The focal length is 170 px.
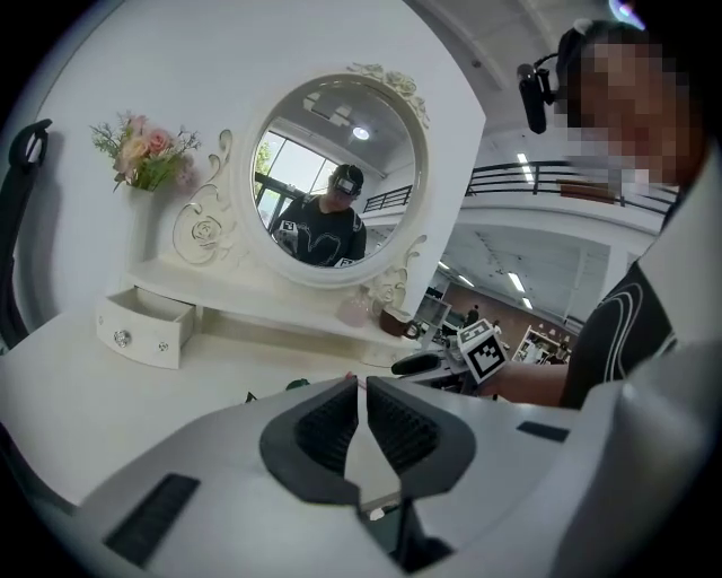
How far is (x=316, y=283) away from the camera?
0.427m

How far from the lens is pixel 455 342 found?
27.9cm

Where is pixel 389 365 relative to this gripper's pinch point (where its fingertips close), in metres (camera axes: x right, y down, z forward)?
(0.078, 0.168, 0.365)

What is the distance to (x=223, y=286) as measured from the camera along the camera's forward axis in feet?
1.063

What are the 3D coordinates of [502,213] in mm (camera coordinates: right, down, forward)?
(2082, -1121, 1946)

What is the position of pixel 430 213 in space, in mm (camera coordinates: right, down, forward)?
(231, -253, 513)

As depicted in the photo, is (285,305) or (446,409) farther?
(285,305)

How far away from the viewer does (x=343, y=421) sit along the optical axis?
0.083 metres

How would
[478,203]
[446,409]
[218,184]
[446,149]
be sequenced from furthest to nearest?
1. [478,203]
2. [446,149]
3. [218,184]
4. [446,409]

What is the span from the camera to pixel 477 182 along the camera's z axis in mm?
2612

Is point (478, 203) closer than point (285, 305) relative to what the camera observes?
No

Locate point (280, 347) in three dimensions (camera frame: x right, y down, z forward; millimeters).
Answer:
(-186, 132, 364)

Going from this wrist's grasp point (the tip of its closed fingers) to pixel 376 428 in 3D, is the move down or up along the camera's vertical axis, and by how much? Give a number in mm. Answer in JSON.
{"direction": "down", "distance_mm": 34}

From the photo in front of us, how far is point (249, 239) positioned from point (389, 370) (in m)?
0.500

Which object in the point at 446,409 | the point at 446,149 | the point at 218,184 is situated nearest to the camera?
the point at 446,409

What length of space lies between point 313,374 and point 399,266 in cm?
38.8

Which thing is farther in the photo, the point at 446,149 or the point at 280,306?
the point at 446,149

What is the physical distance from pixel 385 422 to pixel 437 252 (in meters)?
0.646

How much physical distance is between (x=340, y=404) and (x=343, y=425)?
0.016 meters

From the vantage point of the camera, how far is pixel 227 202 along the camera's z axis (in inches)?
11.40

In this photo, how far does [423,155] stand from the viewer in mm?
444

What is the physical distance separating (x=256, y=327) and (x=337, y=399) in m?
0.396

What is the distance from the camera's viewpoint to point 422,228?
20.05 inches

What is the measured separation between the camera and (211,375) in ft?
0.662

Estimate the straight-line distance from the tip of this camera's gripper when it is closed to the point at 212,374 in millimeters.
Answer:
274

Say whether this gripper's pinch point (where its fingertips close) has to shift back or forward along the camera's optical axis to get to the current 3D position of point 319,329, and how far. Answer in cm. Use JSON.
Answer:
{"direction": "forward", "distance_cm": 24.5}

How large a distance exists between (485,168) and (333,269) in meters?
3.902
